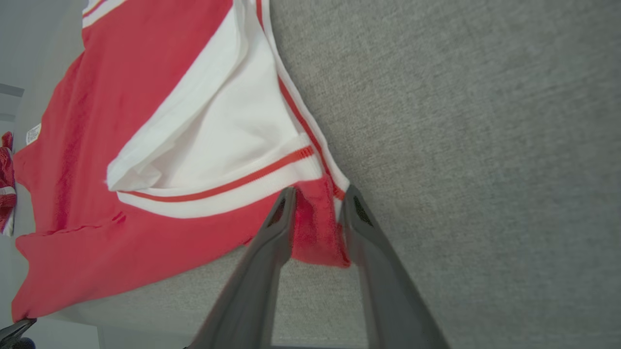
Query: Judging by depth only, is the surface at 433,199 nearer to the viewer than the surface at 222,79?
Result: yep
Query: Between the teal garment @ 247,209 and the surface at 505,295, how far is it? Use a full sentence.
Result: I can't see the teal garment here.
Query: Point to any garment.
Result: 145,63
